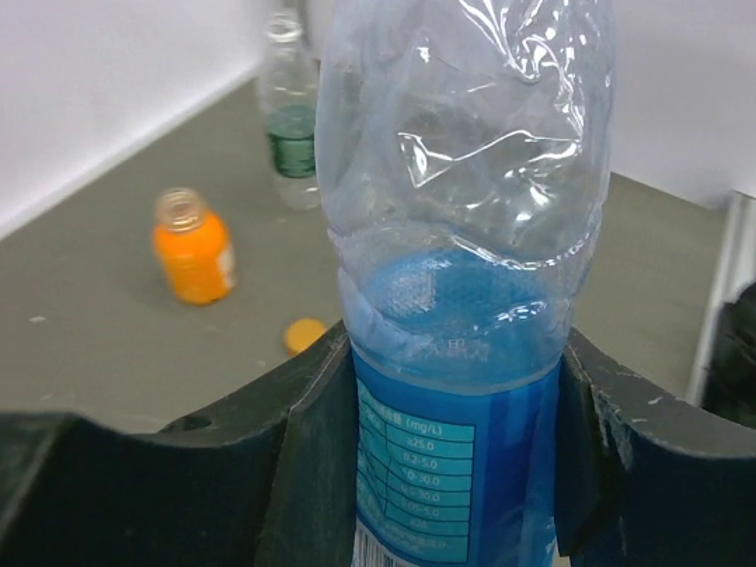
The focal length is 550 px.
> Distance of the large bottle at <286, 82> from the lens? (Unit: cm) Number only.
52.6
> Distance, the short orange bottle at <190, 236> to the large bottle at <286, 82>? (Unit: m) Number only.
0.172
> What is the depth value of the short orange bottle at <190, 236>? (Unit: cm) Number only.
49.3
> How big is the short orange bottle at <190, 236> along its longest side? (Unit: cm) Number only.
11.7
